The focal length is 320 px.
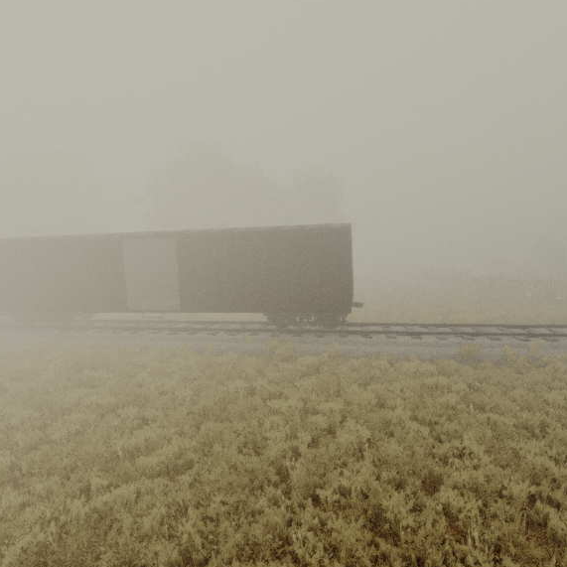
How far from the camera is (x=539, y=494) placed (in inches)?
212

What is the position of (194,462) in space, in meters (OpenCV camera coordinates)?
(-1.91, 3.83, 6.82)

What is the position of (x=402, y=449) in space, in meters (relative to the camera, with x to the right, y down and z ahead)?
(2.47, 3.43, 6.46)

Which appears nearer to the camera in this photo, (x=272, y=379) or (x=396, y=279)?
(x=272, y=379)

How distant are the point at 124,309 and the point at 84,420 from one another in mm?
8331

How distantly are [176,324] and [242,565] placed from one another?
1474cm

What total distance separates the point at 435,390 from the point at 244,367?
6346 millimetres

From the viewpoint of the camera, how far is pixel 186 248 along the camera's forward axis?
1472 cm

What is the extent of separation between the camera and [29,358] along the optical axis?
43.5ft

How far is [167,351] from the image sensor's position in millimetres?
13649

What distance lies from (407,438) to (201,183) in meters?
34.2

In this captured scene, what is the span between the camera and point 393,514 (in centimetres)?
480

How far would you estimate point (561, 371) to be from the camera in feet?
32.4

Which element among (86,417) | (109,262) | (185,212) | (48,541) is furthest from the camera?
(185,212)

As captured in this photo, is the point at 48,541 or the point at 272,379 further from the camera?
the point at 272,379

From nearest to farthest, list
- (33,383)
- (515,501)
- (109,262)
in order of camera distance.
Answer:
(515,501) → (33,383) → (109,262)

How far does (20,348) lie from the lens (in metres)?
15.0

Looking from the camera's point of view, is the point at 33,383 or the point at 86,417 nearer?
the point at 86,417

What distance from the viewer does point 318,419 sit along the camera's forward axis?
7623mm

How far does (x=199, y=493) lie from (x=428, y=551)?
12.3 feet

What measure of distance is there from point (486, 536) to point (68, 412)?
9.15 metres

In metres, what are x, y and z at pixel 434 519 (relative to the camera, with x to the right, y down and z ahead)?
(2.51, 3.93, 5.15)
